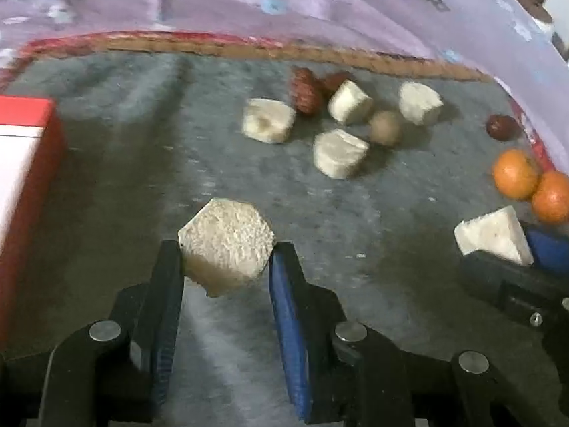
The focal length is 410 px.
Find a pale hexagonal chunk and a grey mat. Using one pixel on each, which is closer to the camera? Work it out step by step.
Pale hexagonal chunk: at (227, 246), depth ≈ 11.5 cm
Grey mat: at (123, 156), depth ≈ 21.1 cm
Comparison: 11.5 < 21.1
Closer to the camera: pale hexagonal chunk
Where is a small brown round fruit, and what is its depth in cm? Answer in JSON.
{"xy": [384, 127], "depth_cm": 22.4}
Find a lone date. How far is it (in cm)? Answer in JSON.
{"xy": [501, 125], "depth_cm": 24.4}
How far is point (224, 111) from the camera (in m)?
0.239
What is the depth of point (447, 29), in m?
0.350
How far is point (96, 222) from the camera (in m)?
0.185
